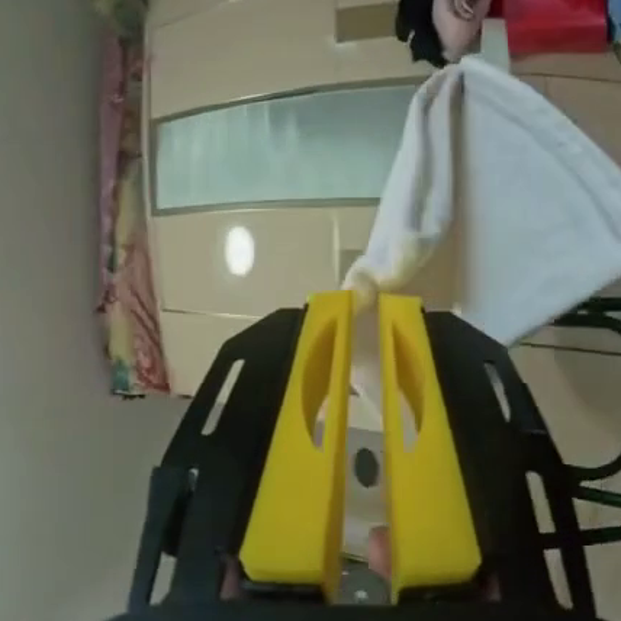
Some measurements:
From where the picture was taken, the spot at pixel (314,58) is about 1412 mm away.
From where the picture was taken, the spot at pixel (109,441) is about 2491 mm away.
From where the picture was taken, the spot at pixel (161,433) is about 2936 mm away.
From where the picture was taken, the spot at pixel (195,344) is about 2025 mm away.
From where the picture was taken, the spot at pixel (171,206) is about 1872 mm away.
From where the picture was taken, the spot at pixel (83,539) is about 2252 mm away.
